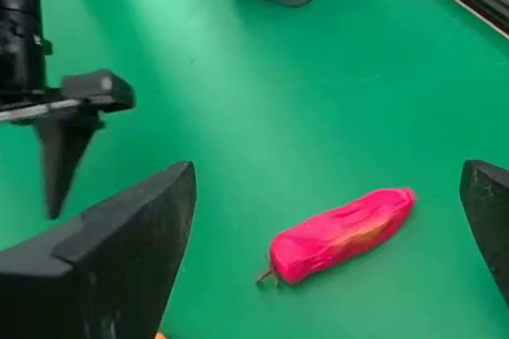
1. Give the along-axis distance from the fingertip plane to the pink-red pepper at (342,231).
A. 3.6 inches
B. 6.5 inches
B.
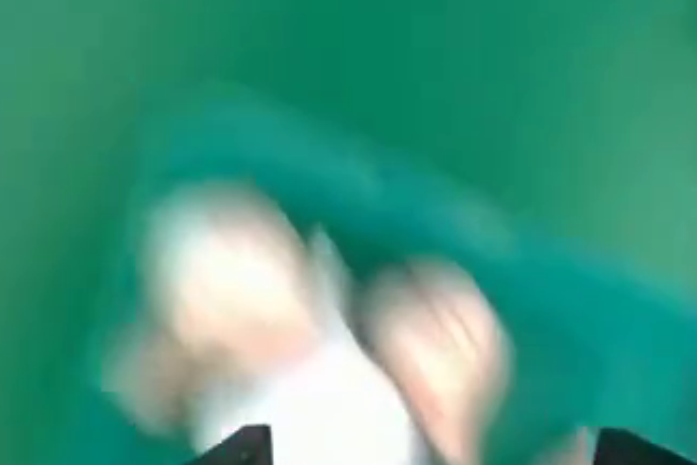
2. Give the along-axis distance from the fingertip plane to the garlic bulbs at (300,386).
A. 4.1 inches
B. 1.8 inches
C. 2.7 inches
C.
